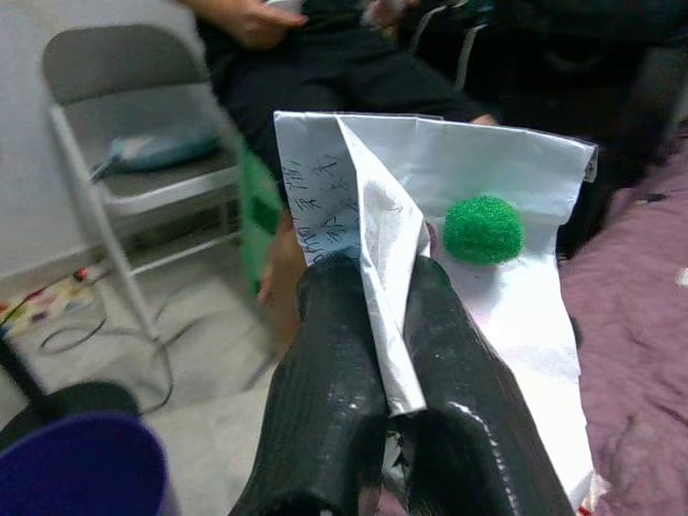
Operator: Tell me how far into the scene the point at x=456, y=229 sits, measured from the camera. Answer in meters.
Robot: 0.115 meters.
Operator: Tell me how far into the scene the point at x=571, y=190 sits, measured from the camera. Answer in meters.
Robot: 0.113 meters.
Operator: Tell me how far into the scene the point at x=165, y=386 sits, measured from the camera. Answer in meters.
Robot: 1.032 meters.
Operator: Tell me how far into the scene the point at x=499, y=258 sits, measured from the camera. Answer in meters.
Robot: 0.114 meters.
